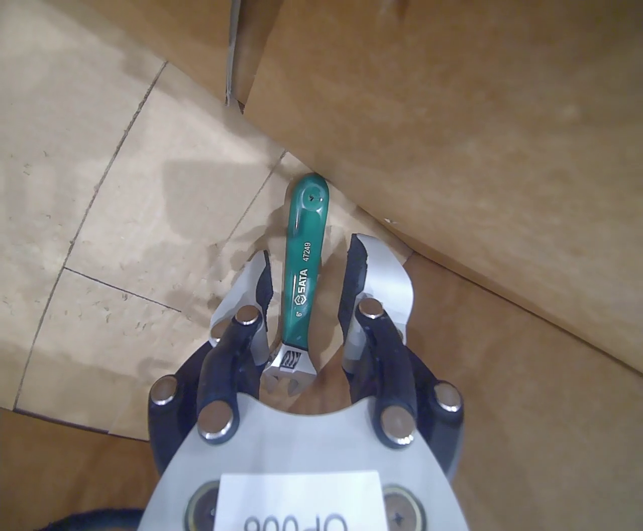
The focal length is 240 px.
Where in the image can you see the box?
[451,126]

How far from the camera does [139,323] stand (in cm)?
13.5

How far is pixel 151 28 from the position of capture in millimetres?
70

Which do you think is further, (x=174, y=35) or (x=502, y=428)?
(x=502, y=428)

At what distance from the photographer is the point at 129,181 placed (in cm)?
11.0

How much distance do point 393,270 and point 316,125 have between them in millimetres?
65

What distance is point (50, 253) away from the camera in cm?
11.0

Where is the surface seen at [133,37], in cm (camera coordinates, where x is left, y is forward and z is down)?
(7.5, 9.2, -9.1)

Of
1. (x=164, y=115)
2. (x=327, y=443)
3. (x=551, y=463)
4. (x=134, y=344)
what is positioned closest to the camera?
(x=327, y=443)

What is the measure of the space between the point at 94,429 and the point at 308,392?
0.491ft

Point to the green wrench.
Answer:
(299, 282)

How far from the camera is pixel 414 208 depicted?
82mm

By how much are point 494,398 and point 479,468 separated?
0.095ft

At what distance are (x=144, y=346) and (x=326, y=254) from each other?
0.405 ft

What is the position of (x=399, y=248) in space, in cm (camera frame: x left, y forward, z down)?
(-6.0, 16.9, -0.5)

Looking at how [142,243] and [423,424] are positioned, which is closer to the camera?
[423,424]

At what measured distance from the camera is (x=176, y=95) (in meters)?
0.104

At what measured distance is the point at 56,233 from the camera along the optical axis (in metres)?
0.108

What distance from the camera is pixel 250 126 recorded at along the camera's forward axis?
119 mm
